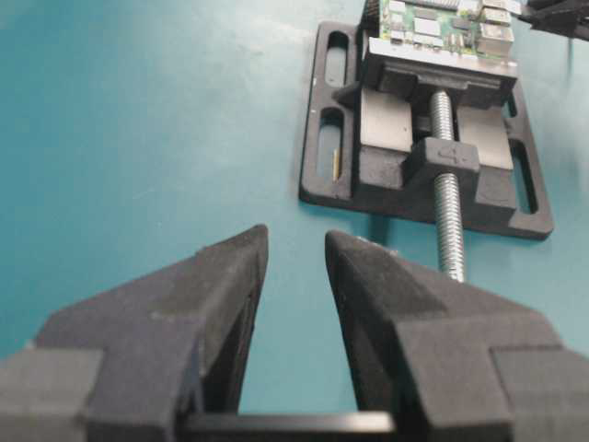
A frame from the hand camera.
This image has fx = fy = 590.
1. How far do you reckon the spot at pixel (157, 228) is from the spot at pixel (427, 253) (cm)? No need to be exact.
16 cm
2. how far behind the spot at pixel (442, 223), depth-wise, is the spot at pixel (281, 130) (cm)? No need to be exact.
9 cm
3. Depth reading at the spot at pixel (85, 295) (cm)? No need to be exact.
31 cm
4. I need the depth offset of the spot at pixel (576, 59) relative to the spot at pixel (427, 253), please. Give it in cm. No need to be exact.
16 cm
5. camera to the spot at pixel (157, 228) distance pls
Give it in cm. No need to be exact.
34 cm
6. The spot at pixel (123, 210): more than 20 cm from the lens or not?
yes
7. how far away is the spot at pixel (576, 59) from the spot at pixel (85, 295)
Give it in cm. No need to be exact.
46 cm
